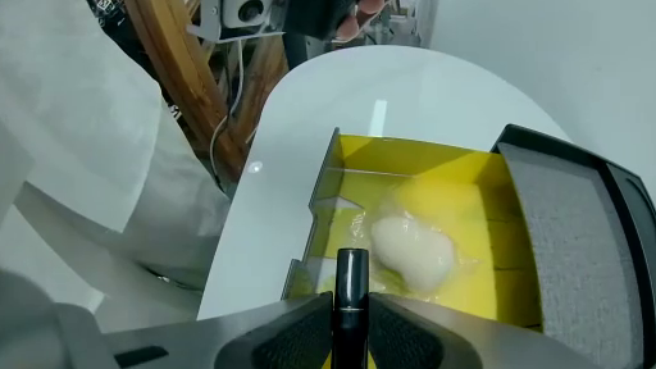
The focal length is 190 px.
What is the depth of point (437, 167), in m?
0.174
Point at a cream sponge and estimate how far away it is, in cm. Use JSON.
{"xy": [411, 247], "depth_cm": 11.1}
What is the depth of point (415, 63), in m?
0.371
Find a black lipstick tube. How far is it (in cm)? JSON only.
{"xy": [351, 277], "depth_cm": 11.7}
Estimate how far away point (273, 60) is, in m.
1.270
